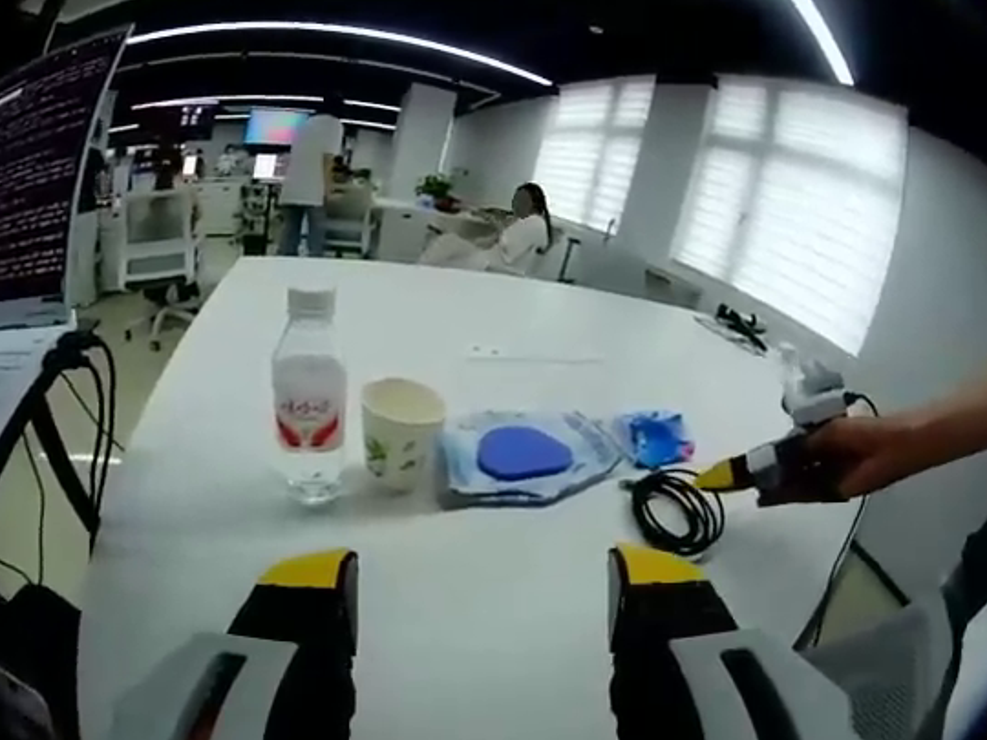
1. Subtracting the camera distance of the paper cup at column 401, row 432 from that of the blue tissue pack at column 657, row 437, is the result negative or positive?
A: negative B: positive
B
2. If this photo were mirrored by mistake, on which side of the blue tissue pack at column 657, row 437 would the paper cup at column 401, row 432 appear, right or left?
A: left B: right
B
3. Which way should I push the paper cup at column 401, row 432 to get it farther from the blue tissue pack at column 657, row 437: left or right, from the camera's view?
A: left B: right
A
